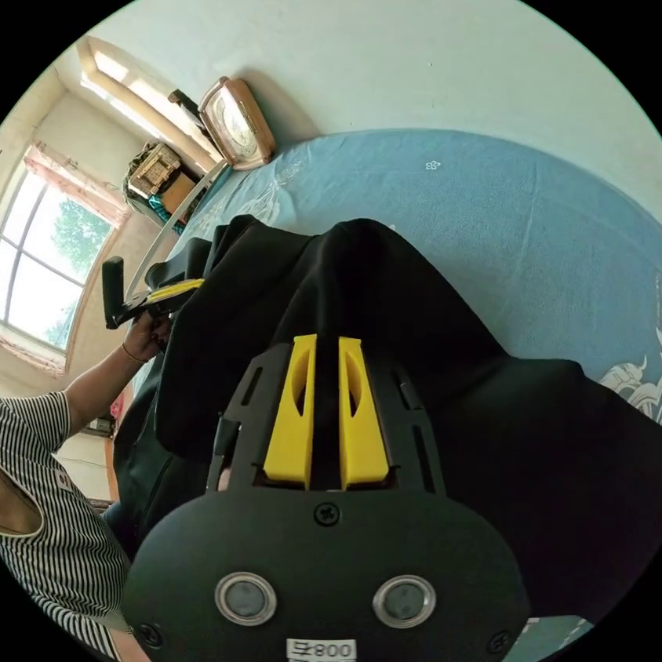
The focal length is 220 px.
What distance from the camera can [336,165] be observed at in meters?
0.361

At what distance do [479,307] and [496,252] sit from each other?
0.207ft

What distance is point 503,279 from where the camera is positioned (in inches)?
6.21

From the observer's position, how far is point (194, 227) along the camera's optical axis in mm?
710

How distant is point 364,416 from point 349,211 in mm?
289

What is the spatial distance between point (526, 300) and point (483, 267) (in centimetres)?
5.0

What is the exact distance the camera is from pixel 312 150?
1.474ft

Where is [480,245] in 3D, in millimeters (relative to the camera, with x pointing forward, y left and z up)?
(178, -144, 84)

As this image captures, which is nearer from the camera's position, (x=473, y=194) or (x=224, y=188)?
(x=473, y=194)

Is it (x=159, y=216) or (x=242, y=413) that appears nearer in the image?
(x=242, y=413)

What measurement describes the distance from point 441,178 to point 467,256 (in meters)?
0.137

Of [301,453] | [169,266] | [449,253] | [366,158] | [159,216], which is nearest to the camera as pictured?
[301,453]

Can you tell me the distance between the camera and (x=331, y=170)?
361mm

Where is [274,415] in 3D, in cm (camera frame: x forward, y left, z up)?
(7.4, 2.0, -3.0)

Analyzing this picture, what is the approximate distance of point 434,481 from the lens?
0.174ft

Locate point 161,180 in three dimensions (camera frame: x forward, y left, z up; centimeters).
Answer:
(122.9, 134.9, 123.5)

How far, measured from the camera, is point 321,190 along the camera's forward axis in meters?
0.345

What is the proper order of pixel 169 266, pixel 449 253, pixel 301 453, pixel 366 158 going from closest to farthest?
1. pixel 301 453
2. pixel 449 253
3. pixel 366 158
4. pixel 169 266

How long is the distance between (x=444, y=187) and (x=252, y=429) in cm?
31.0

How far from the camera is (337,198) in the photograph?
1.027 ft

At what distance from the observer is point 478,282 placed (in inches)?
6.65

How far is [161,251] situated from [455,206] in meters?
2.856

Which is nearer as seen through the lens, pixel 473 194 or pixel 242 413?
pixel 242 413
